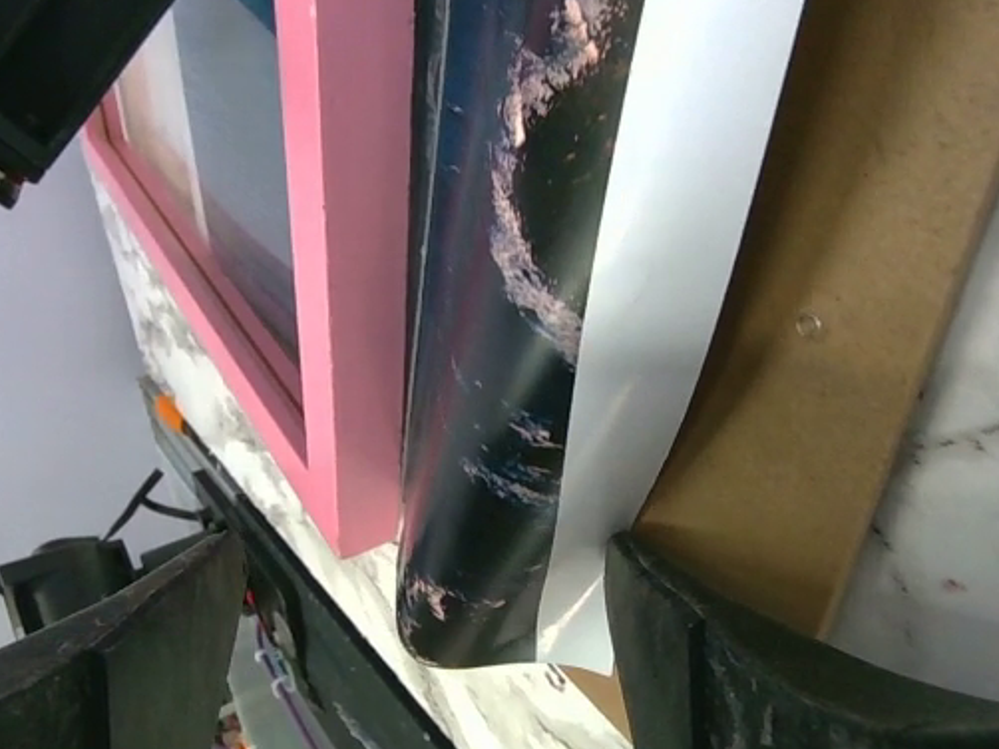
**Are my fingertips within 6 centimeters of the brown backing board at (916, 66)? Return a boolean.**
False

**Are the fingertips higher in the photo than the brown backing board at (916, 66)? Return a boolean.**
False

